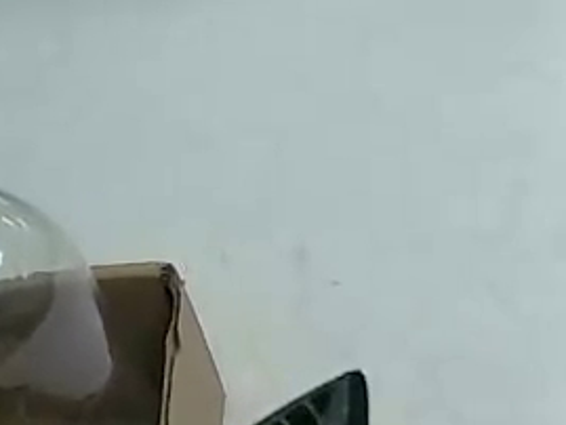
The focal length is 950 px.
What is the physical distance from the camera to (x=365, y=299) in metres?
0.259

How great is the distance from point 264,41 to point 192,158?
0.060 metres

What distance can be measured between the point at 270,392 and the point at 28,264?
98mm

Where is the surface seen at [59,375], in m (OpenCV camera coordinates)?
(-0.039, 0.029, 0.175)

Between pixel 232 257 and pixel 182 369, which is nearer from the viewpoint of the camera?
pixel 182 369

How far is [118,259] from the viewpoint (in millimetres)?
284

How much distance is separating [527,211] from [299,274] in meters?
0.068

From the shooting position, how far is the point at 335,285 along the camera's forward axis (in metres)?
0.264

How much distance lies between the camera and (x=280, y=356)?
251 millimetres

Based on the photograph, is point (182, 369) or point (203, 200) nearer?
point (182, 369)

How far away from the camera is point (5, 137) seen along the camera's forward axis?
12.98 inches

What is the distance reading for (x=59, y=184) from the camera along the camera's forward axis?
310 mm

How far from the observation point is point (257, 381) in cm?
24.8

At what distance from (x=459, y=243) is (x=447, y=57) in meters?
0.083

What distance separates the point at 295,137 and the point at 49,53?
0.340ft

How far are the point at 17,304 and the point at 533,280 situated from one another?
0.143 meters

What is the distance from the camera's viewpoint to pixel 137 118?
32.5 cm

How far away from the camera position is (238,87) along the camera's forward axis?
1.078 feet

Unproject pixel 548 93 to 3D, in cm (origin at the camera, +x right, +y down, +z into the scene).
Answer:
(8.5, -3.9, 30.3)

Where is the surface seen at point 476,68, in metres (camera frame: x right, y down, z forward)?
(0.064, -0.048, 0.316)
